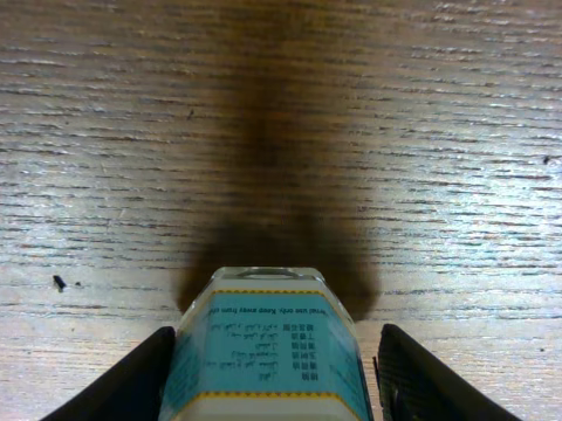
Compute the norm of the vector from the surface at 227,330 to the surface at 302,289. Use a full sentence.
Measured in 3D, the distance from the surface at 227,330 to the surface at 302,289 is 1.8 cm.
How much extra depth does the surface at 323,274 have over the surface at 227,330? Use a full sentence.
The front-to-back separation from the surface at 227,330 back to the surface at 323,274 is 2.1 cm.
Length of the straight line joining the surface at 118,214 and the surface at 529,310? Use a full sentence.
The segment joining the surface at 118,214 and the surface at 529,310 has a length of 11.1 cm.
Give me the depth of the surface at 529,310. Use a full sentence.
The distance between the lens and the surface at 529,310 is 10.4 cm.
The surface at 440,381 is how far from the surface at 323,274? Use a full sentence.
The surface at 323,274 and the surface at 440,381 are 3.6 cm apart.
